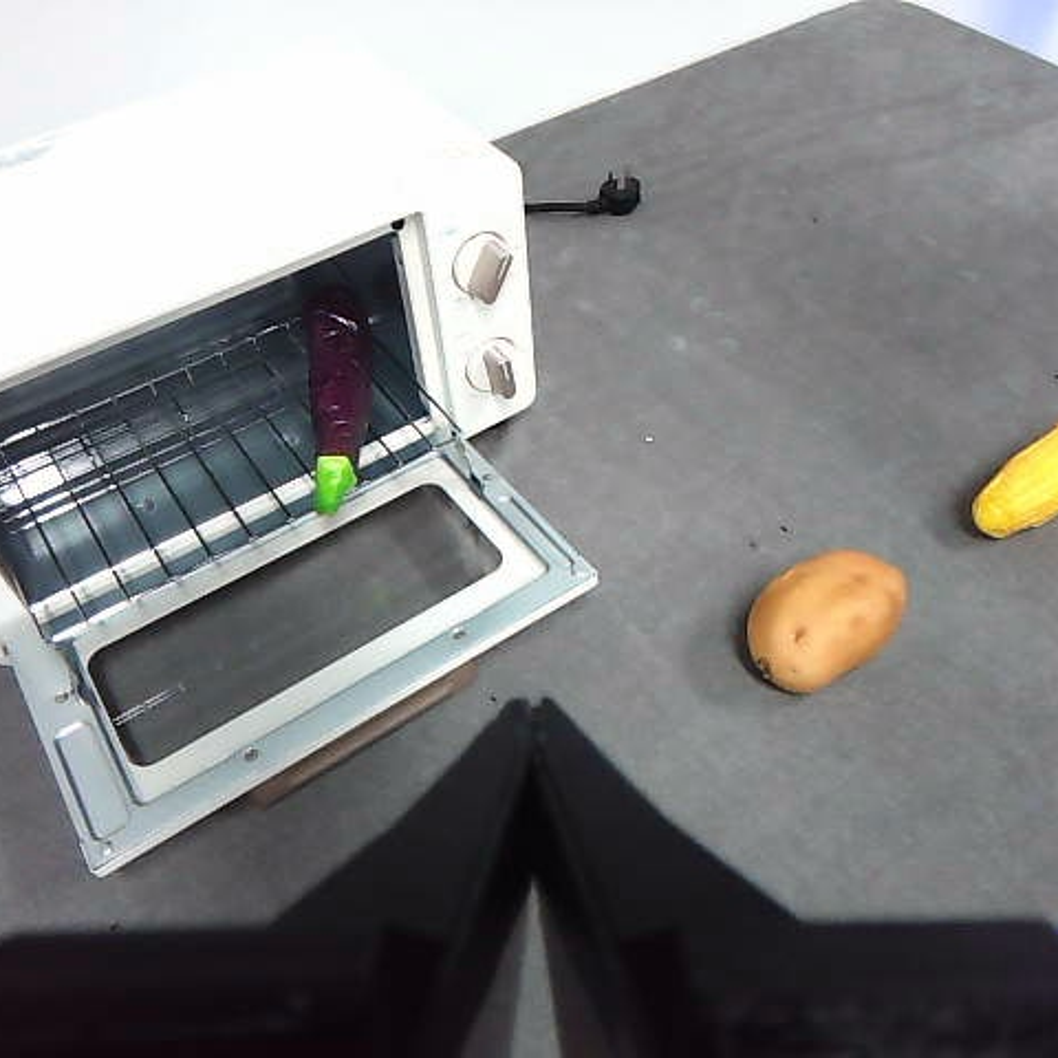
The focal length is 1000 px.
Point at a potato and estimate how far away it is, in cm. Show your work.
Location: (829, 611)
Opposite edges: (755, 659), (898, 571)
Apparent span = √((898 − 755)² + (659 − 571)²) = 168 px
Actual span ≈ 9.0 cm
Distance = focal length × actual span / apparent span = 1000 × 9.0 / 168 = 53.6 cm
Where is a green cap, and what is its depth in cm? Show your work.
Location: (333, 472)
Opposite edges: (336, 455), (336, 510)
Apparent span = 510 − 455 = 55 px
Actual span ≈ 3.0 cm
Distance = focal length × actual span / apparent span = 1000 × 3.0 / 55 = 54.5 cm
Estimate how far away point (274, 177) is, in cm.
53.8
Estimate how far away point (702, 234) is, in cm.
83.4
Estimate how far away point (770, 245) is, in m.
0.817
